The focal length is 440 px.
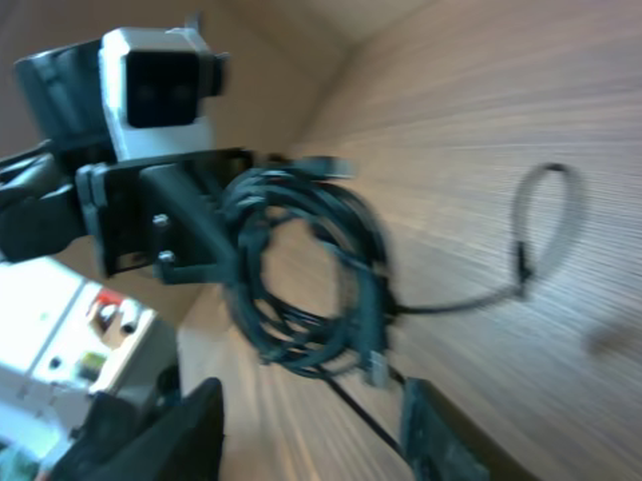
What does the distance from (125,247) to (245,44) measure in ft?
2.710

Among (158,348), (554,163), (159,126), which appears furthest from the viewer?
(158,348)

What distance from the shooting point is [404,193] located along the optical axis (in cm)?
48.1

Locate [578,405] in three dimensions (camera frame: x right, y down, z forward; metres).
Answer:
(0.135, 0.087, 0.226)

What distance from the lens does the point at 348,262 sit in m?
0.164

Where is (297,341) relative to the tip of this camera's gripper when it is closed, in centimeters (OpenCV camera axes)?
(-0.9, 0.8, 9.0)

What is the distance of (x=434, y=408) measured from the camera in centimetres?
7.6

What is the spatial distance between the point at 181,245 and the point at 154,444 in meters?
0.175

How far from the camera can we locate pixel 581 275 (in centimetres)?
26.2

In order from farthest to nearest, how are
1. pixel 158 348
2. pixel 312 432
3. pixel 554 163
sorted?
pixel 158 348 > pixel 312 432 > pixel 554 163

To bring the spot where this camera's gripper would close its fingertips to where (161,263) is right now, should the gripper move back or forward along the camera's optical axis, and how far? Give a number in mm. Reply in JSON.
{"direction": "forward", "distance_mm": 136}

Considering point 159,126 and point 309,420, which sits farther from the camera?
point 309,420

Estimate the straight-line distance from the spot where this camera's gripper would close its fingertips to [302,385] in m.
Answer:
0.380

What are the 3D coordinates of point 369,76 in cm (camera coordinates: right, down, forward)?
(8.9, -29.8, 78.6)

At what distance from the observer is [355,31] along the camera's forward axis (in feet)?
3.073

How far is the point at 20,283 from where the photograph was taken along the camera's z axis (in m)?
2.309

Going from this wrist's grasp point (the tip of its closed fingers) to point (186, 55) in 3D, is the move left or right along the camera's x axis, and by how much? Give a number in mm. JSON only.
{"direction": "left", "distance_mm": 66}

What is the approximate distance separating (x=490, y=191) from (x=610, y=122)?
0.320 ft

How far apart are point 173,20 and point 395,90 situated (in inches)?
21.23

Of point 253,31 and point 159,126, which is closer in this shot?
point 159,126

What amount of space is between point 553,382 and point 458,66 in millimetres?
410

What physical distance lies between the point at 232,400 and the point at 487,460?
572 mm

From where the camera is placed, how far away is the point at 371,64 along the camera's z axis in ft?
2.676

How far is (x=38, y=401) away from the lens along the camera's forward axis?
428 mm

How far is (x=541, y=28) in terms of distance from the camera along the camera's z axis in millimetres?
422

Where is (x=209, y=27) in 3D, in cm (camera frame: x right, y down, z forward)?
(-23.7, -45.4, 91.5)

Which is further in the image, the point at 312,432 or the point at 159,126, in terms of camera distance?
the point at 312,432
